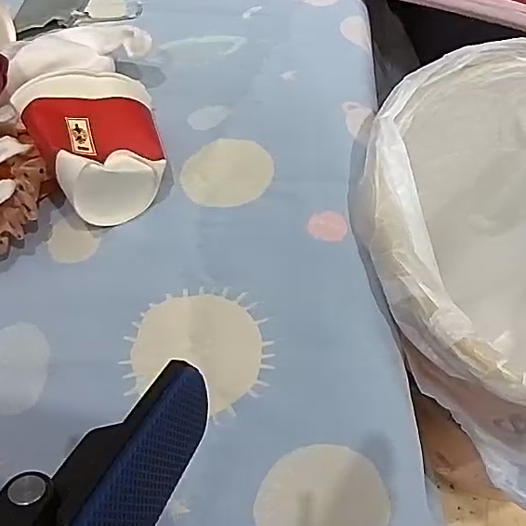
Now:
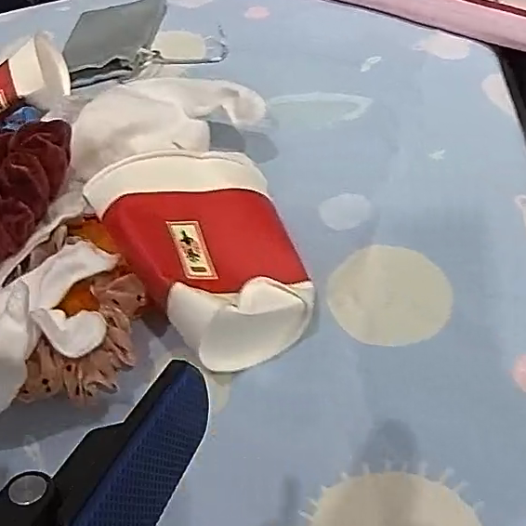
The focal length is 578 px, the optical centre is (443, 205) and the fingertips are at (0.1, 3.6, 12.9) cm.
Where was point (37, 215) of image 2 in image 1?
out of view
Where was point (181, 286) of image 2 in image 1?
[65, 152]
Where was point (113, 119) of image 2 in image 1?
[42, 57]
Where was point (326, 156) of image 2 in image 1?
[203, 80]
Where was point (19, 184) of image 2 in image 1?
out of view
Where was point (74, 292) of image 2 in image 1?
out of view
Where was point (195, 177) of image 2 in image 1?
[92, 88]
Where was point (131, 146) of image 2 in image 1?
[52, 73]
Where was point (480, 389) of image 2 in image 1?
[282, 236]
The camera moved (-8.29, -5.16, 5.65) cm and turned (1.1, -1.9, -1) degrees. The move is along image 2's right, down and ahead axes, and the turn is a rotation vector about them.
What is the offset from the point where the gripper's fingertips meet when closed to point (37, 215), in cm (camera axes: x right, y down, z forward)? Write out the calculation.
Same point in image 1: out of view, so can't triangulate
Depth by eye ~ 19.1 cm
Right of the camera ~ -16.4 cm
Down from the camera ~ 0.4 cm
Offset = (right, down, depth) - fingertips = (-16.4, 0.4, 19.1) - (0.1, 3.6, 12.9) = (-16.5, -3.2, 6.2) cm
Would the fingertips close on that exact spot? no
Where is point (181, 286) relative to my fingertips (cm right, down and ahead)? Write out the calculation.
Same point in image 1: (65, 152)
Lens distortion: too large to triangulate
Depth by eye ~ 18.1 cm
Right of the camera ~ -8.9 cm
Down from the camera ~ 2.7 cm
Offset = (right, down, depth) - fingertips = (-8.9, 2.7, 18.1) - (0.1, 3.6, 12.9) = (-9.0, -0.9, 5.2) cm
Would the fingertips close on that exact spot? no
